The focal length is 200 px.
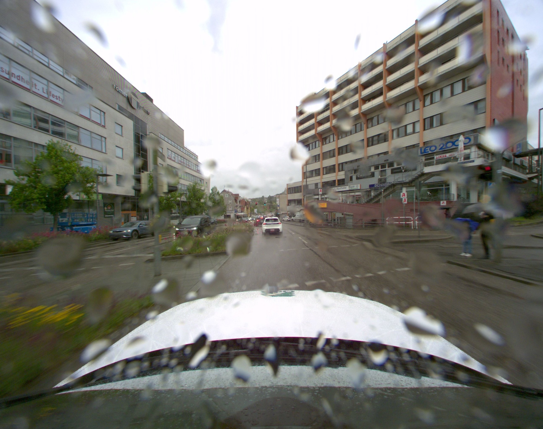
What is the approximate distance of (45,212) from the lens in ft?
61.2

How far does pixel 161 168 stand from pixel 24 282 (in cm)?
476

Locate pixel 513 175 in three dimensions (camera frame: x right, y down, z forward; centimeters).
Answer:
(2976, -460, 2533)

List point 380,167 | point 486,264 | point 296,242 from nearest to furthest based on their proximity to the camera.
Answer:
point 486,264
point 296,242
point 380,167

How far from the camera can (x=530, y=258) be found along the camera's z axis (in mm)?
6422

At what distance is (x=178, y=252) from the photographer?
7.92 m

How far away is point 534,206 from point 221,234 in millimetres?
30144

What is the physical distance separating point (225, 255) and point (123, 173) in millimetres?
33459

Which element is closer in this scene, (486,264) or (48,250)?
(486,264)

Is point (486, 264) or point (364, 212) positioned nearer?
point (486, 264)

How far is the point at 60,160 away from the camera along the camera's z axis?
18.2 m

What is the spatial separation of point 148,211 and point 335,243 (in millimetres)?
41900

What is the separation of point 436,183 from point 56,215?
140 feet

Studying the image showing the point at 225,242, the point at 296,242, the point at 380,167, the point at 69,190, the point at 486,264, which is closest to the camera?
the point at 486,264

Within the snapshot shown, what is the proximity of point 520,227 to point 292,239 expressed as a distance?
17.4 m

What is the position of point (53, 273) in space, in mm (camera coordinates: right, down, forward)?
(-6935, 1856, 6348)

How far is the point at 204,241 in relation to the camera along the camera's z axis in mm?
8760

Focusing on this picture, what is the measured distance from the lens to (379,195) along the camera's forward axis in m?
27.0

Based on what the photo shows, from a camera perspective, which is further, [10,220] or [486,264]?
[10,220]

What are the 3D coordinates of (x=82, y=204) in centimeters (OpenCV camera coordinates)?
(-2579, -122, 2718)

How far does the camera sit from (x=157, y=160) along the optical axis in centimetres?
541

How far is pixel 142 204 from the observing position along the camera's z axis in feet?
117

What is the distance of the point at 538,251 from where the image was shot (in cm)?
731
